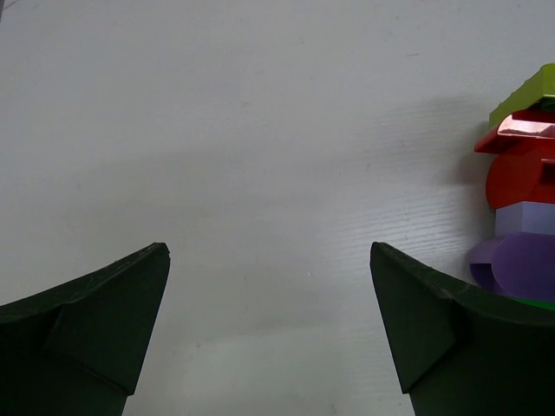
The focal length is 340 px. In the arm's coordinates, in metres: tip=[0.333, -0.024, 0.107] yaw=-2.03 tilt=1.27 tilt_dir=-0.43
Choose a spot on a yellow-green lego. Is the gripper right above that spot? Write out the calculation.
Yellow-green lego: pixel (538, 87)
Where the gripper would land: (285, 286)
Error right in the picture ~ 0.157 m
Error up in the picture ~ 0.101 m
Picture right, in the arm's axes = (cos(yaw), sin(yaw)) = (cos(-2.03), sin(-2.03)) = (-0.443, -0.896)
Picture up, in the arm's axes = (-sin(yaw), cos(yaw)) = (0.896, -0.443)
Move = error right * picture right + error up * picture up = 0.157 * (-0.443, -0.896) + 0.101 * (0.896, -0.443) = (0.021, -0.185) m
New position = tip + move = (0.333, -0.024) + (0.021, -0.185) = (0.354, -0.209) m
Distance to move = sqrt(0.021**2 + (-0.185)**2) = 0.186 m
Lined up (within 0.02 m)? 0.186 >= 0.02, so no
